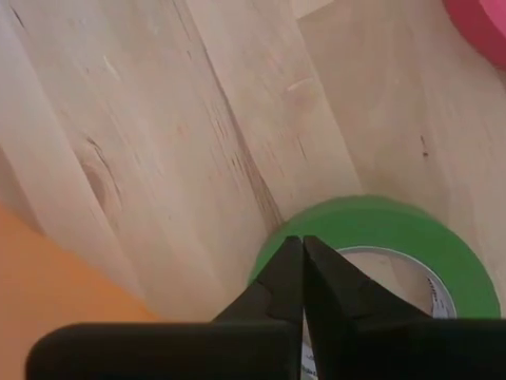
### How far forward along the gripper's axis does the green tape roll at x=353, y=222 sit relative to the gripper's fingertips in inches? Digits only.
1.6

### Does the green tape roll at x=353, y=222 lie left or right of the jaws?
right

